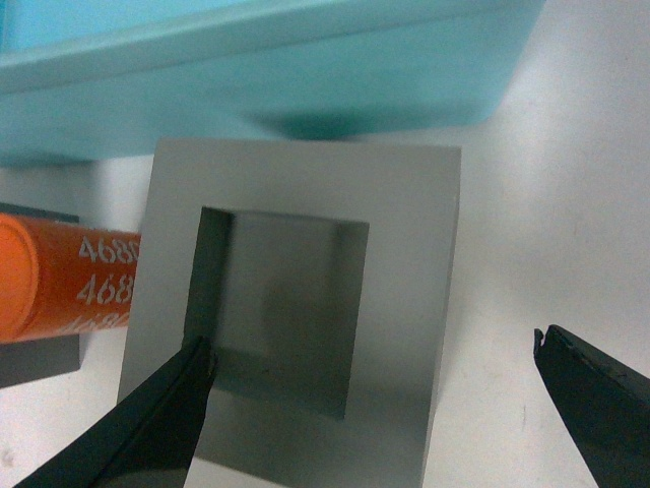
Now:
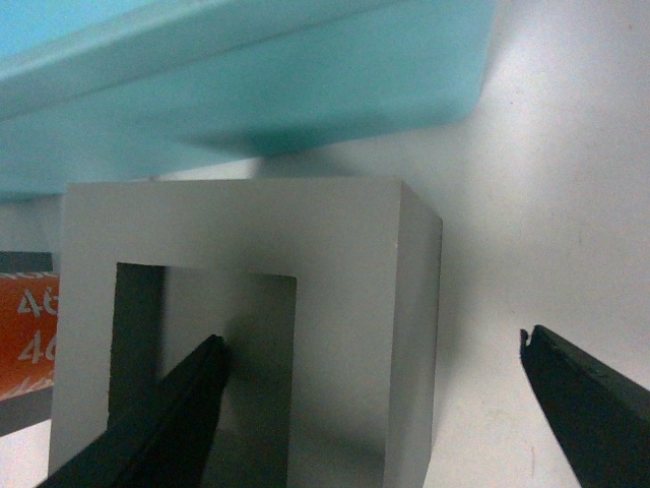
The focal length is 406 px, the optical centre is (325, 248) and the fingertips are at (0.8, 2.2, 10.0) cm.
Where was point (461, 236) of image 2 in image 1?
[473, 221]
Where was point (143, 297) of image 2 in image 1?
[216, 240]
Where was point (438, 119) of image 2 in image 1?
[461, 120]
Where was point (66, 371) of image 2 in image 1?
[145, 298]
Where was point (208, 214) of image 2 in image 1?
[293, 168]
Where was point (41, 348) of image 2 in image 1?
[94, 290]
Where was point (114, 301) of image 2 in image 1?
[196, 239]
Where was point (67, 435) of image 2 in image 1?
[142, 358]
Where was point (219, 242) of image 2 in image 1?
[300, 192]
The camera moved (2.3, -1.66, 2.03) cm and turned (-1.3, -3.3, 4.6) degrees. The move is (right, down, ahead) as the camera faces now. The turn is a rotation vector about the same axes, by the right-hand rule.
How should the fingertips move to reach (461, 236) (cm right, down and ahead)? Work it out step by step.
In image 1: (473, 221)
Lens distortion: small
With the camera's turn undone = (473, 221) rotated by (1.3, 3.3, -4.6) degrees = (497, 198)
Parallax in y = 198 - 236 = -38 px
Pixels from centre = 198 - 248 = -50 px
Depth = (focal length * move down - pixels from centre * move ahead) / parallax = (406 * (-1.66) - (-50) * 2.03) / (-38) = (-673.96 - (-101.5)) / (-38) = -572.46 / (-38) = 15.1 cm
Right of the camera = (x - centre x) * depth / focal length = (461 - 325) * 15.1 / 406 = 5.1 cm
Down from the camera = (y - centre y) * depth / focal length = (236 - 248) * 15.1 / 406 = -0.4 cm
Offset = (right, down, depth) - fingertips = (5.1, -0.4, 15.1) - (0.8, 2.2, 10.0) = (4.3, -2.6, 5.1) cm
Would the fingertips close on that exact spot? no
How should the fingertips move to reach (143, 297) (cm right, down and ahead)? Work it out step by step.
In image 1: (216, 240)
Lens distortion: small
With the camera's turn undone = (216, 240) rotated by (1.3, 3.3, -4.6) degrees = (240, 239)
Parallax in x = 240 - 143 = 97 px
Pixels from centre = 240 - 325 = -85 px
Depth = (focal length * move right - pixels from centre * move ahead) / parallax = (406 * 2.3 - (-85) * 2.03) / 97 = (933.8 - (-172.55)) / 97 = 1106.35 / 97 = 11.4 cm
Right of the camera = (x - centre x) * depth / focal length = (143 - 325) * 11.4 / 406 = -5.1 cm
Down from the camera = (y - centre y) * depth / focal length = (297 - 248) * 11.4 / 406 = 1.4 cm
Offset = (right, down, depth) - fingertips = (-5.1, 1.4, 11.4) - (0.8, 2.2, 10.0) = (-5.9, -0.8, 1.4) cm
Would the fingertips close on that exact spot? no
